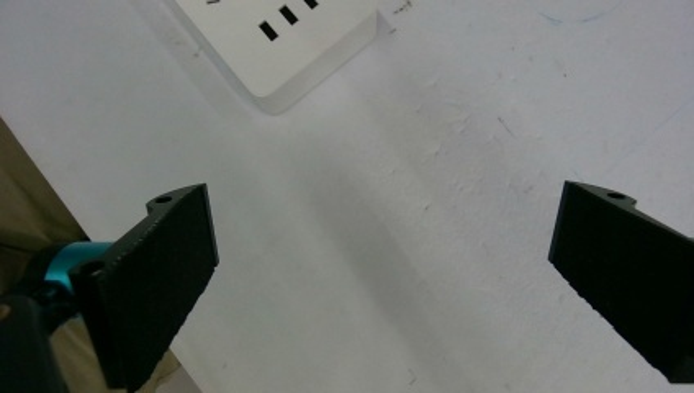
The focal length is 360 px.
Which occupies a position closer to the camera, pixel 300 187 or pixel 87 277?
pixel 87 277

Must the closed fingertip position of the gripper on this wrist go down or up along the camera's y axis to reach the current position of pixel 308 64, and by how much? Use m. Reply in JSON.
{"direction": "up", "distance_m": 0.076}

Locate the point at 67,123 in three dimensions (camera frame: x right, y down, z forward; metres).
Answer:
(-0.174, -0.045, 0.220)

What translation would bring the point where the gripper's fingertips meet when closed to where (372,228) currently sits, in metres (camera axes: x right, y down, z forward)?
(0.006, 0.012, 0.095)

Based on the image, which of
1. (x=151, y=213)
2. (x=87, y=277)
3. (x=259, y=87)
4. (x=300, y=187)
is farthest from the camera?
(x=300, y=187)

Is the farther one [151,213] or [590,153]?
[590,153]

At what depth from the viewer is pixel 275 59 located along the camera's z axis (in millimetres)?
189

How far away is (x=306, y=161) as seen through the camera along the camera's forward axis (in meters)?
0.212

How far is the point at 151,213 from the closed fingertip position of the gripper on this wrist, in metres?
0.062

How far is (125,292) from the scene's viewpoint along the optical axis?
0.062 meters

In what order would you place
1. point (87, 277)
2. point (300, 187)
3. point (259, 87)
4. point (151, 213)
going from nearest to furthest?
1. point (87, 277)
2. point (151, 213)
3. point (259, 87)
4. point (300, 187)

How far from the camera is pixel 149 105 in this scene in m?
0.220

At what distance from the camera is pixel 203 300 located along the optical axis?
207mm

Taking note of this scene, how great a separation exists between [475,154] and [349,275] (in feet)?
0.335

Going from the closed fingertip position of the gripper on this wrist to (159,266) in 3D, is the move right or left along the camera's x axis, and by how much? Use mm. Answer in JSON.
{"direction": "left", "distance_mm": 47}

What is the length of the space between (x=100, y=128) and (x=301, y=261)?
5.92 inches

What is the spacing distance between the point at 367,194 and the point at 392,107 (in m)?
0.054

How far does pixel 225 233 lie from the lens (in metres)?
0.210

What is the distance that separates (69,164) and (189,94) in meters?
0.085

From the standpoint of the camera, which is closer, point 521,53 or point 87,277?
point 87,277

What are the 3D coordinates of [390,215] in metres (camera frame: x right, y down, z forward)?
(0.026, 0.011, 0.207)

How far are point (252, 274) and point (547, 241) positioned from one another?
171mm

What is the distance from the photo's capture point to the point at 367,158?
211 mm

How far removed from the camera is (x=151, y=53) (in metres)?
0.223

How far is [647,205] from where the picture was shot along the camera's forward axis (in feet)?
0.663

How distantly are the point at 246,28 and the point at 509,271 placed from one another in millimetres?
199

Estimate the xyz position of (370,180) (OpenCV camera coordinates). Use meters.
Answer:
(0.014, -0.009, 0.210)
